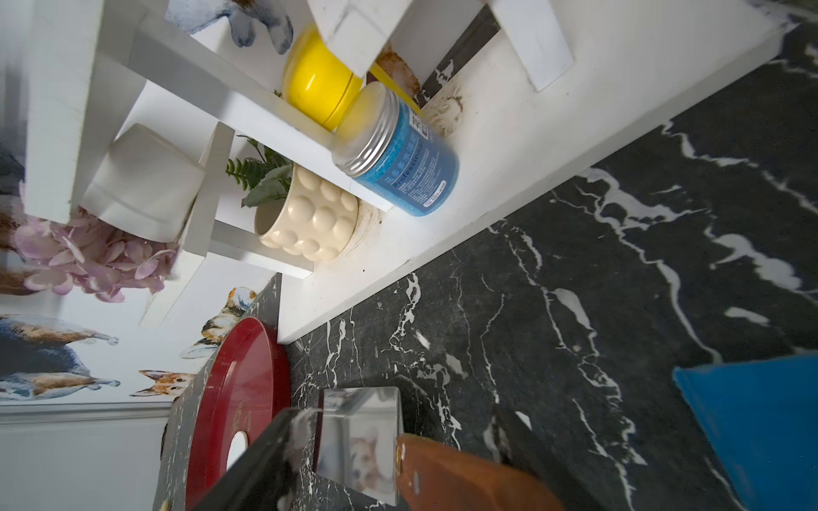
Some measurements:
Question: Calculate the gripper-frame translation, excluding approach, that aligns the gripper with the jar at <387, 147>. Give it in centimetres. Round it.
Answer: The move is 1 centimeter left and 6 centimeters up.

Question: How far forward must the end effector still travel before its fingertips come level with the jar at <387, 147>? Give it in centimetres. Round it.
Answer: Looks like 14 centimeters.

